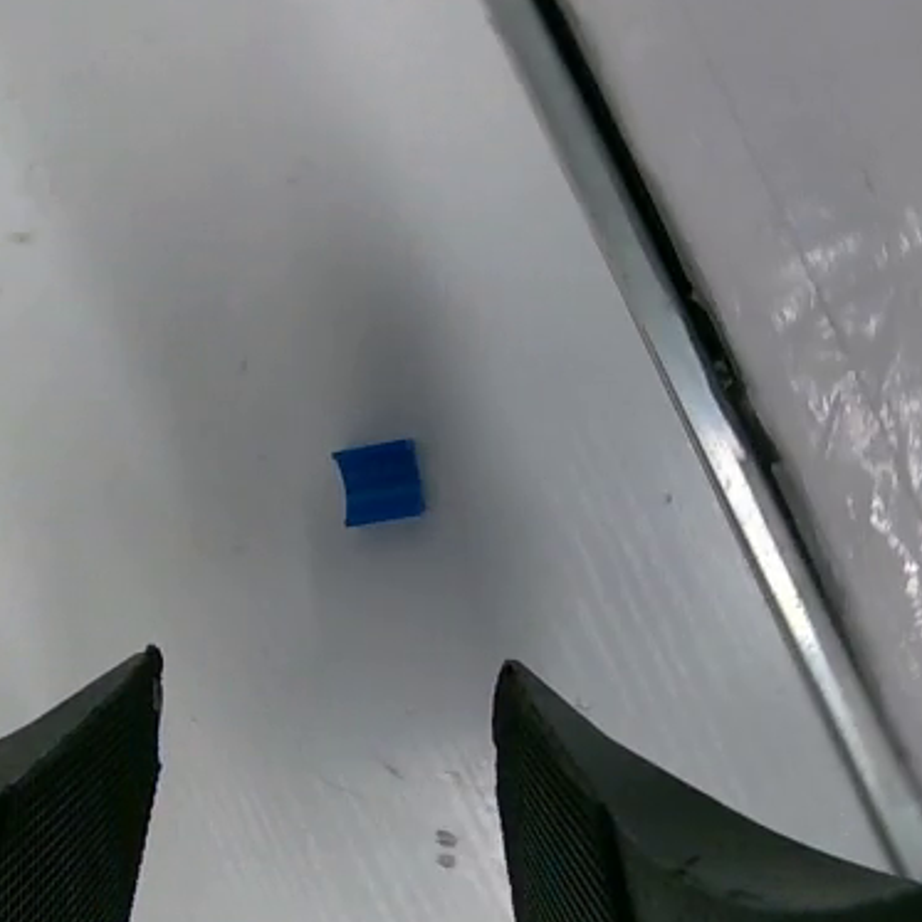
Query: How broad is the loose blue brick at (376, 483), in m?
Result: 0.016 meters.
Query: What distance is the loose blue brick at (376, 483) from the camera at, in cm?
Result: 20.2 centimeters.
